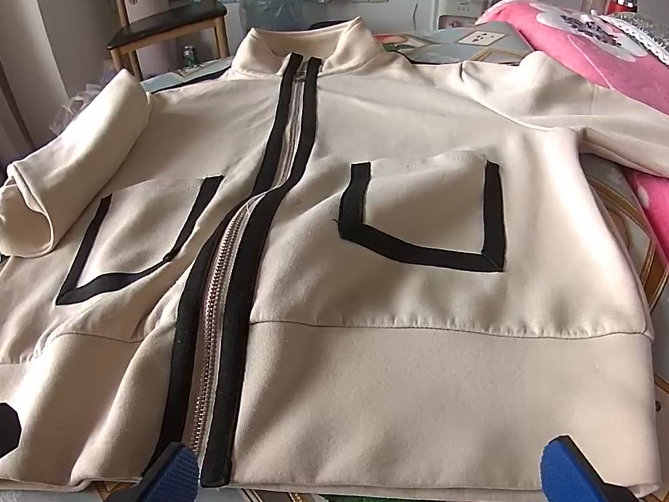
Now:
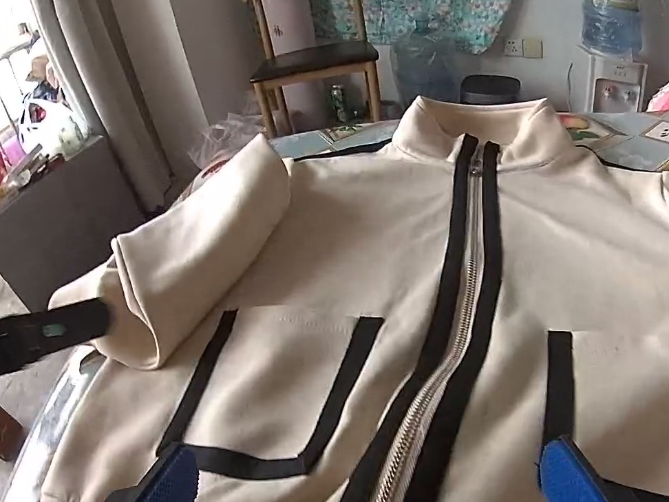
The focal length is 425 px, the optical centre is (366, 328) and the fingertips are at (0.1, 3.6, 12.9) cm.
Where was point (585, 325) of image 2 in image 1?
[381, 156]
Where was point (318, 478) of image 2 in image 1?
[177, 261]
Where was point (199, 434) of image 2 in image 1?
[89, 275]
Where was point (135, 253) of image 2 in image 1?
[29, 169]
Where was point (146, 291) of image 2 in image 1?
[41, 189]
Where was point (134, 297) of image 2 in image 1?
[32, 195]
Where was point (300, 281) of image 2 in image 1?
[158, 168]
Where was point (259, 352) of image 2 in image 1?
[131, 211]
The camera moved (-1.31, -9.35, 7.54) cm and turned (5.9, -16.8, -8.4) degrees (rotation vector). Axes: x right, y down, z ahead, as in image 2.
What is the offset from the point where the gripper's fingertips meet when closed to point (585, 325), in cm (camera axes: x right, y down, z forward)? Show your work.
Same point in image 1: (381, 156)
Lens distortion: too large to triangulate
Depth ≈ 23.7 cm
Right of the camera ≈ 13.5 cm
Down from the camera ≈ -0.2 cm
Offset = (right, down, depth) - fingertips = (13.5, -0.2, 23.7) - (0.1, 3.6, 12.9) = (13.4, -3.8, 10.8) cm
If I closed now, would that point be between the fingertips? no
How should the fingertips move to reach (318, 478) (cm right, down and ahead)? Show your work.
Same point in image 1: (177, 261)
Lens distortion: too large to triangulate
Depth ≈ 19.5 cm
Right of the camera ≈ -2.3 cm
Down from the camera ≈ 7.3 cm
Offset = (right, down, depth) - fingertips = (-2.3, 7.3, 19.5) - (0.1, 3.6, 12.9) = (-2.4, 3.7, 6.6) cm
If I closed now, would that point be between the fingertips? no
